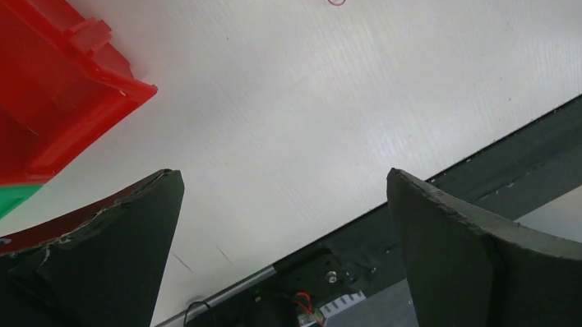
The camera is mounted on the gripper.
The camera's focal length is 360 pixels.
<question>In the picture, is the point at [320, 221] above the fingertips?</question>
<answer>No</answer>
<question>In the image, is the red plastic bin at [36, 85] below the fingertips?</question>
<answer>No</answer>
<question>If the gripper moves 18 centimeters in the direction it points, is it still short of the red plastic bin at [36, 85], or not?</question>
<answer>No</answer>
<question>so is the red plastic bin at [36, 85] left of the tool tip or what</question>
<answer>Yes</answer>
